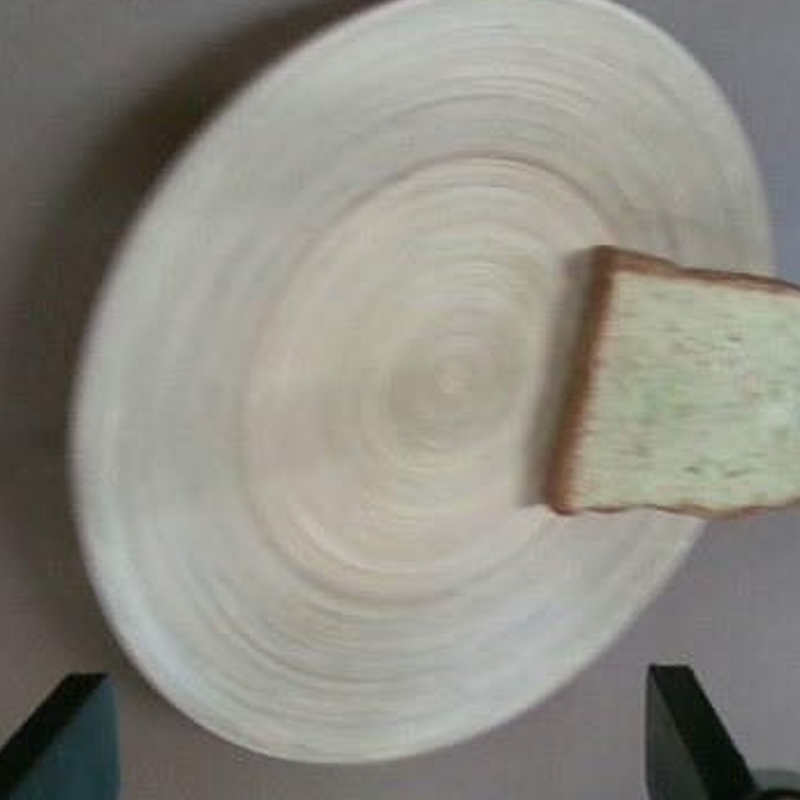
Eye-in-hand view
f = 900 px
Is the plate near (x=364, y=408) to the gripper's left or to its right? left
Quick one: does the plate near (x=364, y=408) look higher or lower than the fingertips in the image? higher
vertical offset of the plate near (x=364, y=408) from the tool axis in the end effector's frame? up by 0.024 meters
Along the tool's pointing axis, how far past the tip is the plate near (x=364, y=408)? 0.176 meters
